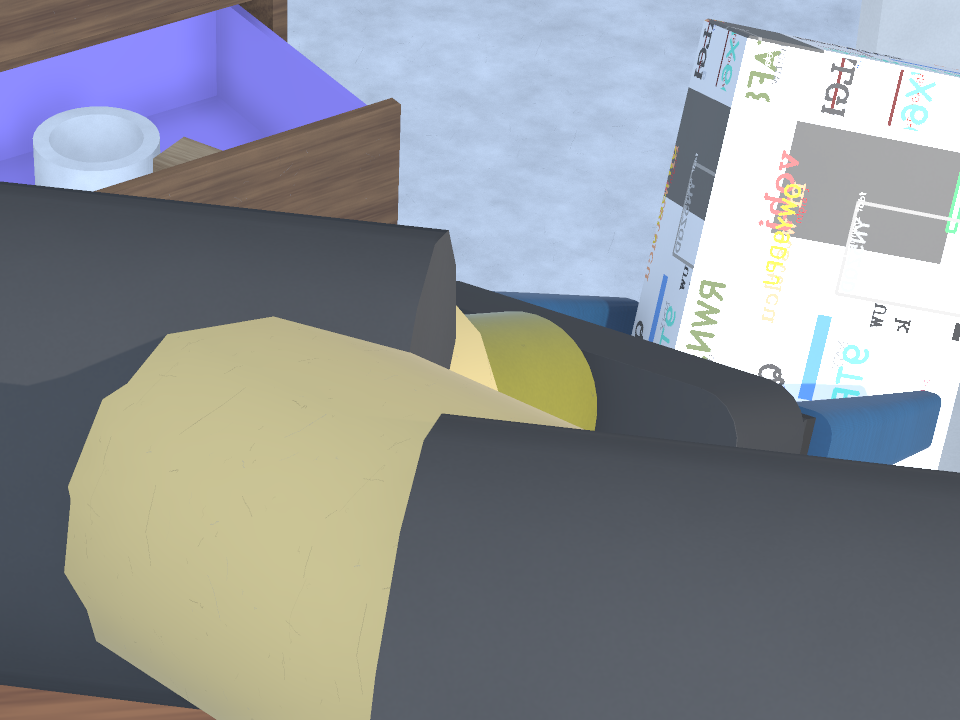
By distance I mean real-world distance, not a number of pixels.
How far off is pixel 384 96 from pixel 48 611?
7.747 ft

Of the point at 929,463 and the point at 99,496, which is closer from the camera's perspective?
the point at 99,496

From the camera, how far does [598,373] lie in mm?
671

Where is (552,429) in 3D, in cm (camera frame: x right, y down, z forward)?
(1.1, 1.0, 43.8)

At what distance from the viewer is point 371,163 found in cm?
232.1

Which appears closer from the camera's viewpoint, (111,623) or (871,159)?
(111,623)

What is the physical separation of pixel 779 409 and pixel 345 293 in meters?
0.179

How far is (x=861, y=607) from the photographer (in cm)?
39.7

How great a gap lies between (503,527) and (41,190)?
0.184 m

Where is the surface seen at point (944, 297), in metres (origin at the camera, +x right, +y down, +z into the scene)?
(0.125, -0.017, 0.793)

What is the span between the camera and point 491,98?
113.05 inches

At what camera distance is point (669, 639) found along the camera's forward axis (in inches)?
15.58

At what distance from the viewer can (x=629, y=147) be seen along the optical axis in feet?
9.206

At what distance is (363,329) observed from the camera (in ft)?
1.702

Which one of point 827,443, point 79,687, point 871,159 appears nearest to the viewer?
point 79,687

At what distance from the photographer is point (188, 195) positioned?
222.6 cm

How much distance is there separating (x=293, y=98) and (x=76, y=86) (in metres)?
0.183

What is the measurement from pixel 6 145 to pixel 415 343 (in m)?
1.959

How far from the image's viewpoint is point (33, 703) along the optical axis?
117.2cm

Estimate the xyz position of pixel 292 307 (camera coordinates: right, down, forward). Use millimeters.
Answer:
(-33, -9, 521)

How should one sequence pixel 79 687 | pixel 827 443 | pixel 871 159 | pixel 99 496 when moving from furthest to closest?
pixel 871 159 → pixel 827 443 → pixel 79 687 → pixel 99 496

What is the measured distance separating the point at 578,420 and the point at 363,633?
0.217 m
